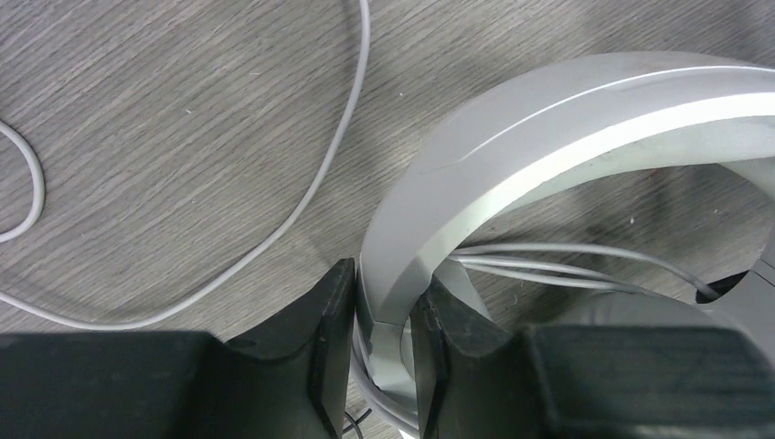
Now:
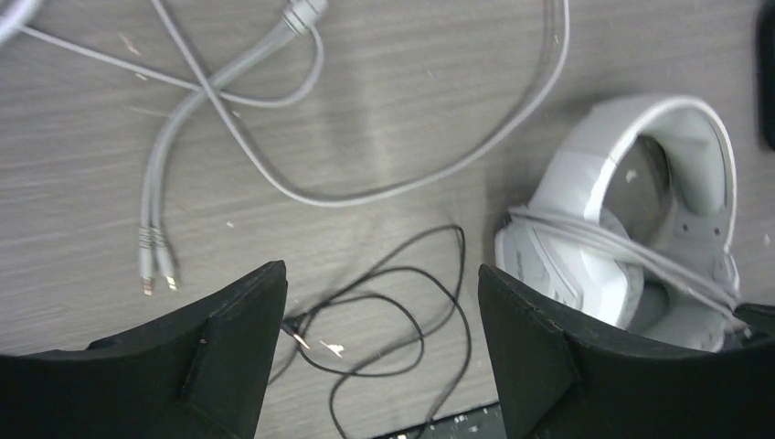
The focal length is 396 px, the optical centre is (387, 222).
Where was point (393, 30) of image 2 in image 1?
[102, 77]
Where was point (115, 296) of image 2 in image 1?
out of view
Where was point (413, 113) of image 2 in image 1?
[196, 173]
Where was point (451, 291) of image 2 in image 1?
hidden
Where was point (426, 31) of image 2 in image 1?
[148, 56]
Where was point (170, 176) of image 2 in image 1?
out of view
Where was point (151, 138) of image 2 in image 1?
out of view
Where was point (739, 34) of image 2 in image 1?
out of view
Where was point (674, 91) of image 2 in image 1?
out of view
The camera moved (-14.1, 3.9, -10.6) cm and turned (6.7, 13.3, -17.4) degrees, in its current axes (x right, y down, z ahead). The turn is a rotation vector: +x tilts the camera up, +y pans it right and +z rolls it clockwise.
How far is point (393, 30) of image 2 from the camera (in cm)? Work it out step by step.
Match in image 1: (102, 77)
Lens distortion: small
Corrected for the turn = (102, 77) rotated by (-6.7, -13.3, 17.4) degrees = (20, -1)
Shift in x = 20 - 393 = -373 px
Pixels from centre = 20 - 387 = -367 px
Depth = (focal length * move right - pixels from centre * move ahead) / shift = (396 * (-14.1) - (-367) * (-10.6)) / (-373) = (-5583.6 - 3890.2) / (-373) = -9473.8 / (-373) = 25.4 cm
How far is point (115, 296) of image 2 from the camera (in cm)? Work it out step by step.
Match in image 1: out of view, so can't triangulate
Depth: about 26.5 cm
